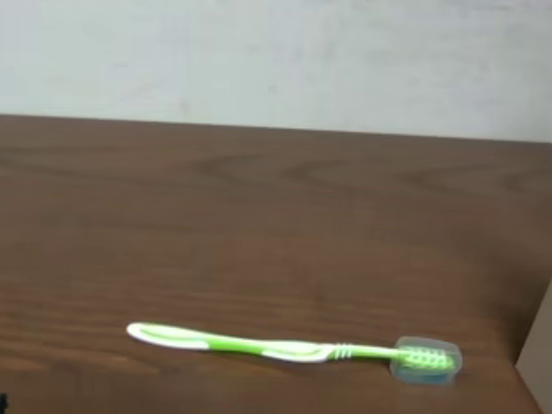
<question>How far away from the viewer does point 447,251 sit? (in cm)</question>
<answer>44.4</answer>
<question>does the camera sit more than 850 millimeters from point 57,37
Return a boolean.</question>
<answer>false</answer>
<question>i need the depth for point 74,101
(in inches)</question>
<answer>23.5</answer>
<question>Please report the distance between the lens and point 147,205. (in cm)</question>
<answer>47.0</answer>
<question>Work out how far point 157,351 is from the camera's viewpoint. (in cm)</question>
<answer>33.2</answer>
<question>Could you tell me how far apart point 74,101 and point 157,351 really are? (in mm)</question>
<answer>359</answer>
